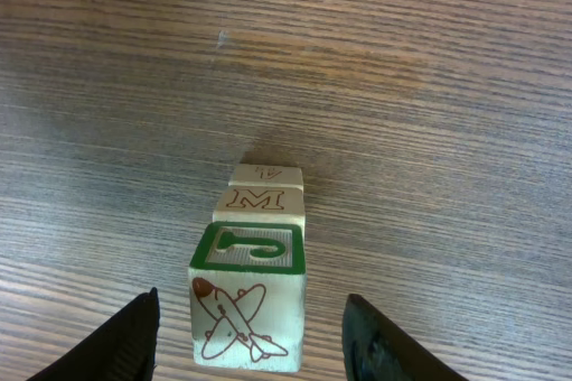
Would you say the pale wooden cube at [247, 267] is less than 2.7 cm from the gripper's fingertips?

yes

